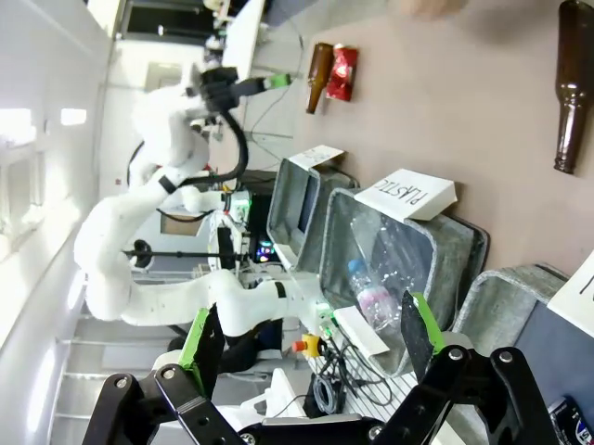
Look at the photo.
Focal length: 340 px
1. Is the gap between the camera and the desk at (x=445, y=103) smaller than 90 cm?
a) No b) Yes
b) Yes
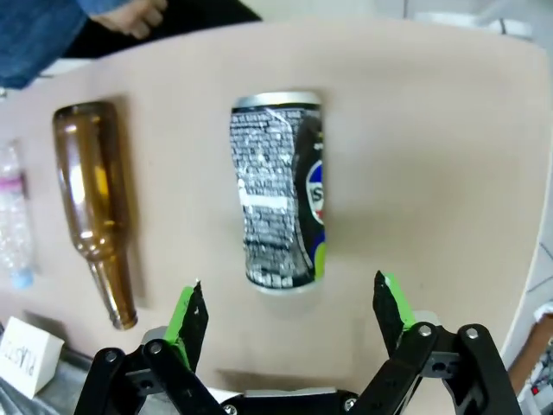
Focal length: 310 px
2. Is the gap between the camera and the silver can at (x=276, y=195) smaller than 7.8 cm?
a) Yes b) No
b) No
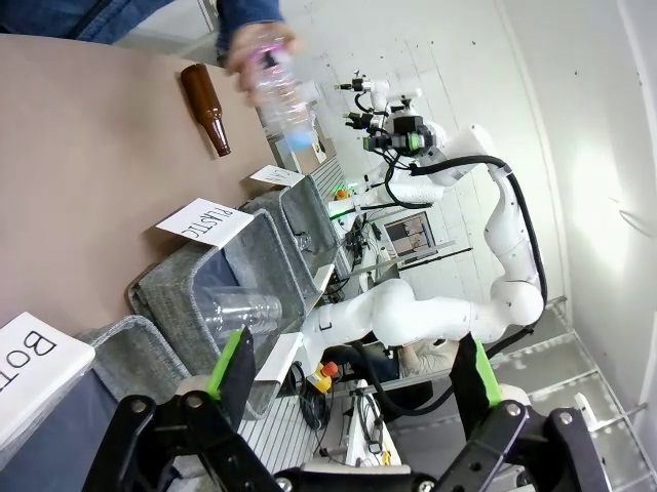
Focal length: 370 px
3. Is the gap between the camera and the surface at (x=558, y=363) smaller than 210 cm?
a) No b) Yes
a) No
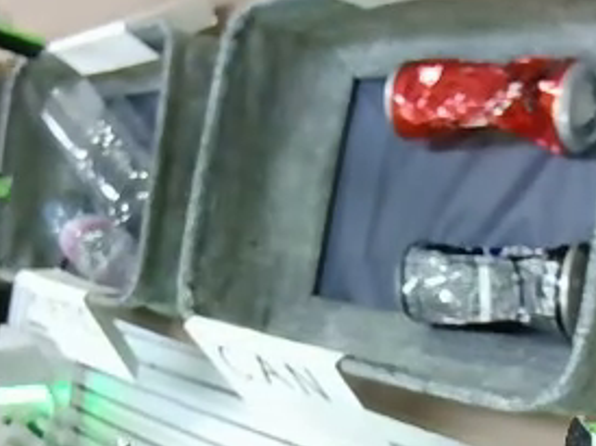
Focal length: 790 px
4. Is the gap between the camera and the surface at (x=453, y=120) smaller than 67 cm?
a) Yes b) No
a) Yes
